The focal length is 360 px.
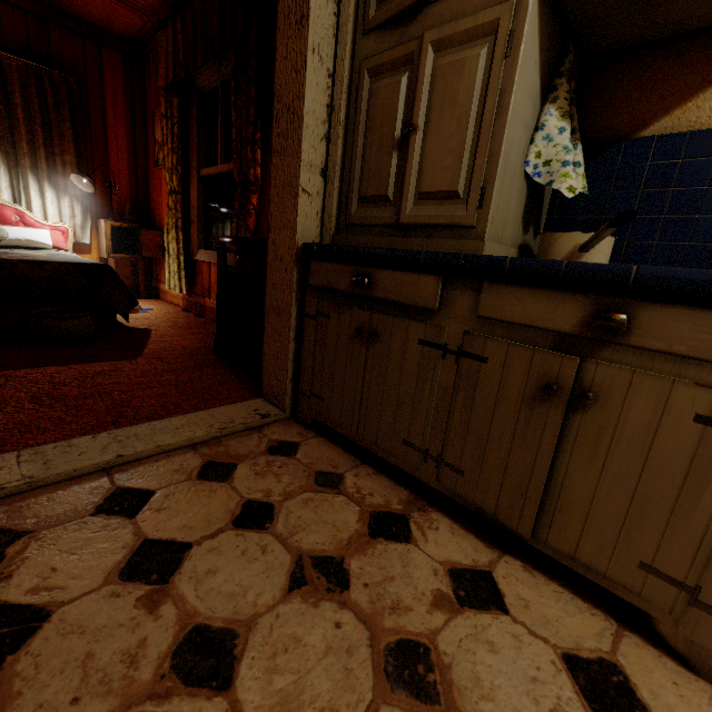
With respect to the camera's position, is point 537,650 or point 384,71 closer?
point 537,650

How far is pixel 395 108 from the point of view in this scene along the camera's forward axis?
1.27 metres

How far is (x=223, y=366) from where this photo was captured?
235 centimetres

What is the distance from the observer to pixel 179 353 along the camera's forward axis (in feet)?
8.28

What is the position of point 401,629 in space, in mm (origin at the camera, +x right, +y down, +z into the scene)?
(98, 596, 776)

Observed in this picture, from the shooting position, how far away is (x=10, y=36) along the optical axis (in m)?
3.52

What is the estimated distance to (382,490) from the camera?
49.1 inches

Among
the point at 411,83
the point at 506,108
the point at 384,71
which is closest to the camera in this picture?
the point at 506,108

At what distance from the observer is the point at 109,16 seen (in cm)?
369

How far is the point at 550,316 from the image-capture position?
86 cm

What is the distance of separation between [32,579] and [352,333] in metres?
1.07

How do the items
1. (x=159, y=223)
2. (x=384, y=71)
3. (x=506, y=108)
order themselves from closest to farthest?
(x=506, y=108)
(x=384, y=71)
(x=159, y=223)

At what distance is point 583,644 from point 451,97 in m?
1.50

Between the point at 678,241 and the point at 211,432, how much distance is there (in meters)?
1.79

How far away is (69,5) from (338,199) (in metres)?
4.49

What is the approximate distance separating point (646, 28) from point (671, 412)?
121cm

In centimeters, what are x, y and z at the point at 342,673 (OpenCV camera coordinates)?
(-3, 61, 68)

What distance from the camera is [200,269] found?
3756mm

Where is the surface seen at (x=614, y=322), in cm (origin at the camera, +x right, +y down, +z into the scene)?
(54, -7, 75)

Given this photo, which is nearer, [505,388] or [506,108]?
[505,388]

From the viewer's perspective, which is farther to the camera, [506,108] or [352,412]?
[352,412]

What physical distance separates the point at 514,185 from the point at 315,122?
2.67 feet

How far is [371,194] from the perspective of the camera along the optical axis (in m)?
1.39
